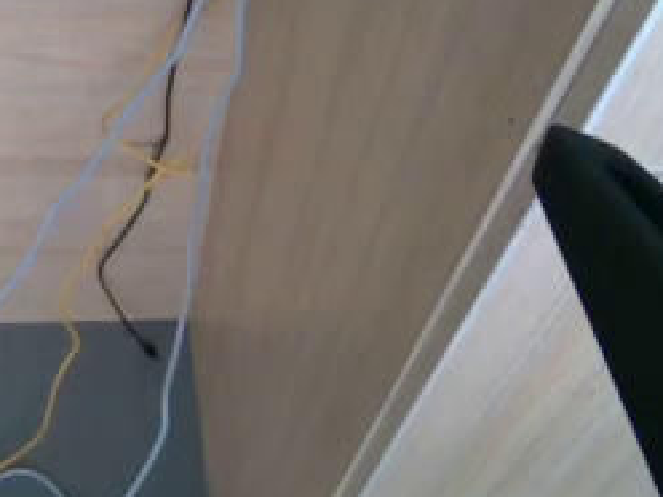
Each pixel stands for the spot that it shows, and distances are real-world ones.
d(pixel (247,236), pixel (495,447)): 0.37 meters.
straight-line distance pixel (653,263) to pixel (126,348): 1.12 meters.
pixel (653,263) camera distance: 0.12 meters.
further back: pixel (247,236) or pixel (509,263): Pixel (247,236).
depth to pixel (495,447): 0.55 meters.
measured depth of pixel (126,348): 1.18 meters.
